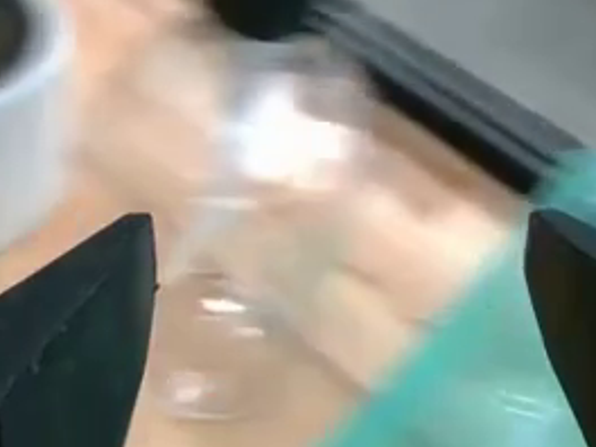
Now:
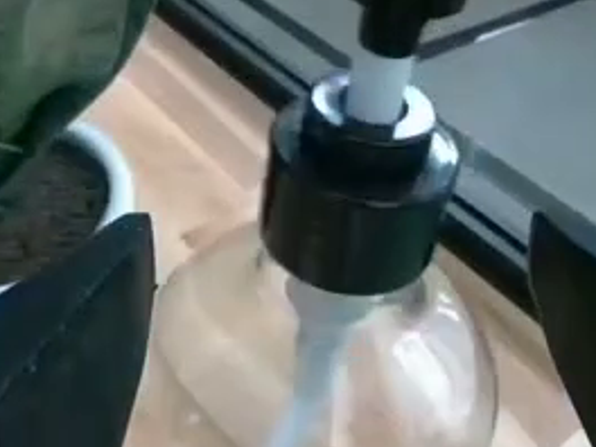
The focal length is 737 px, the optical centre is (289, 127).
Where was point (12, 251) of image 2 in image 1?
out of view
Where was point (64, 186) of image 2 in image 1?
[0, 20]
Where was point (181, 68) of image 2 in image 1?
out of view
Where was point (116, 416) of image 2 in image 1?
on the gripper
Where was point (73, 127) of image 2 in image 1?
out of view
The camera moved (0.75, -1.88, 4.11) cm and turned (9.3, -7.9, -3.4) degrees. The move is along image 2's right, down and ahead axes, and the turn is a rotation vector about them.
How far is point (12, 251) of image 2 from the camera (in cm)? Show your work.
In image 1: out of view, so can't triangulate
Depth ≈ 21.7 cm
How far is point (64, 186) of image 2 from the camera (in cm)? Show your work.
In image 1: (0, 20)
Lens distortion: small
Corrected for the turn = (0, 20) rotated by (-9.3, 7.9, 3.4) degrees = (118, 129)
Shift in y = 129 - 186 = -57 px
Pixels from centre = 129 - 127 = 2 px
Depth = (focal length * move down - pixels from centre * move ahead) / shift = (737 * (-1.88) - 2 * 4.11) / (-57) = (-1385.56 - 8.22) / (-57) = -1393.78 / (-57) = 24.5 cm
